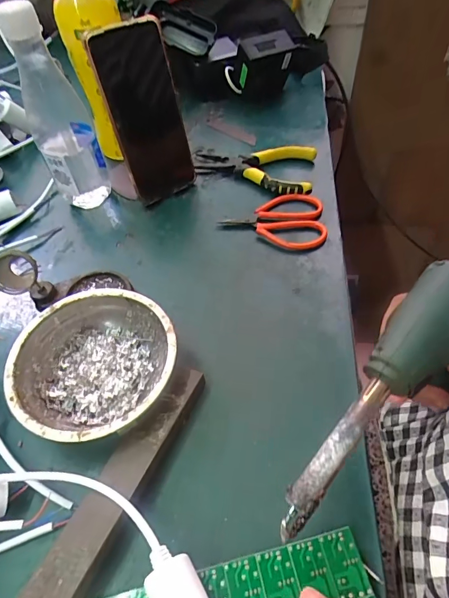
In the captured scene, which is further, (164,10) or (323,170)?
(164,10)

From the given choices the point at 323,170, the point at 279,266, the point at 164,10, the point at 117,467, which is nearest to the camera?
the point at 117,467

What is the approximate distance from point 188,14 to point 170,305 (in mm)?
414

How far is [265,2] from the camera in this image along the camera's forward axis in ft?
1.533

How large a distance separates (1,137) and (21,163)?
1.63 inches

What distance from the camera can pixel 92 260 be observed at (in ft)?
1.380

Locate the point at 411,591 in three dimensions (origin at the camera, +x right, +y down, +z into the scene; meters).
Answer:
(0.123, 0.193, 0.253)

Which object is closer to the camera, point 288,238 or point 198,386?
point 198,386

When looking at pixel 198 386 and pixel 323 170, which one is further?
pixel 323 170

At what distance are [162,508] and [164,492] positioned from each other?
0.010 m

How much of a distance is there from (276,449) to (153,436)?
9.3cm

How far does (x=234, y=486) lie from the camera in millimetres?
281

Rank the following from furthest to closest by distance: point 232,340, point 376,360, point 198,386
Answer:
1. point 232,340
2. point 198,386
3. point 376,360

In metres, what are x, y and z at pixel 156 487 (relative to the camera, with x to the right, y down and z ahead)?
(-0.048, 0.134, 0.278)

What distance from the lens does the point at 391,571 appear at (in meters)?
0.285

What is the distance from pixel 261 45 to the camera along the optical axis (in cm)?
47.0

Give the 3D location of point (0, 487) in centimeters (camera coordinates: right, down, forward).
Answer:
(-15.0, 12.6, 26.4)

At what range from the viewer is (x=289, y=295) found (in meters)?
0.379

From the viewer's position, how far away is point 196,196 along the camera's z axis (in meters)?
0.468

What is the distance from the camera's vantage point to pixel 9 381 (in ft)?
0.977

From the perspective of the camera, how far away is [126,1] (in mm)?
659

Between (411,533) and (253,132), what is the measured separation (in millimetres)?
467

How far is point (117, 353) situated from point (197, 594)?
0.609 ft
